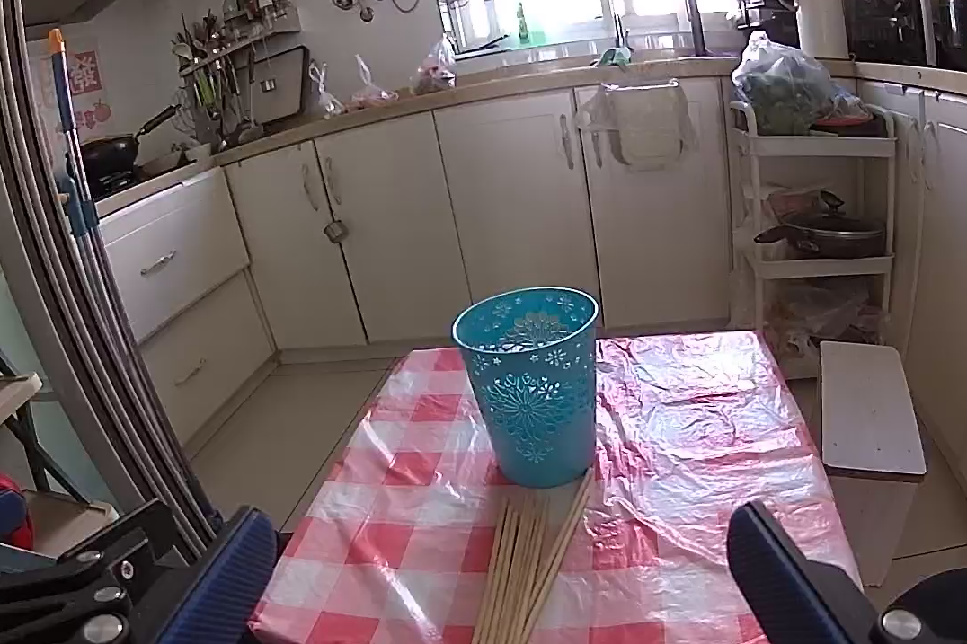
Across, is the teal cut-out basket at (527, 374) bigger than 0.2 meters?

nope

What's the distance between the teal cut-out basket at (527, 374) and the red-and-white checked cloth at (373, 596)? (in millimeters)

I'd say 226 millimeters.

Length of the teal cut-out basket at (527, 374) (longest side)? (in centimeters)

around 19.1 centimeters

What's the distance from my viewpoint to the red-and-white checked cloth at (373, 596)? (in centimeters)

The camera is 41.9 centimeters from the red-and-white checked cloth at (373, 596).

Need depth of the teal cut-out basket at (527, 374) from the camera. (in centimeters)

I'd estimate 44.6 centimeters.

